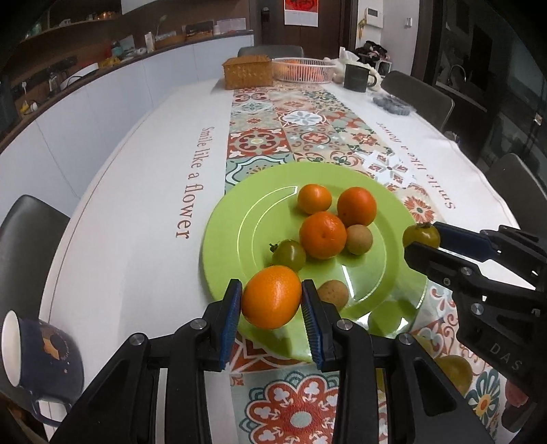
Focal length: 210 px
I wonder if pixel (97, 202) is further away from the camera than pixel (430, 130). Answer yes or no. Answer: No.
Tell me the distance from the viewpoint to pixel (134, 163). No need to be exact. Answer: 324 millimeters.
Is pixel (376, 227) in front of pixel (271, 357), as seen from the camera? Answer yes or no. Answer: No.
Along the viewing direction, how far away is pixel (345, 72)? No need to be exact. Answer: 556 millimeters.
More than 360 millimeters between the camera and pixel (426, 309)? Answer yes or no. Answer: No.
Checking: how far is pixel (134, 163) from pixel (430, 130)? No need to be exact. Answer: 741 millimeters.
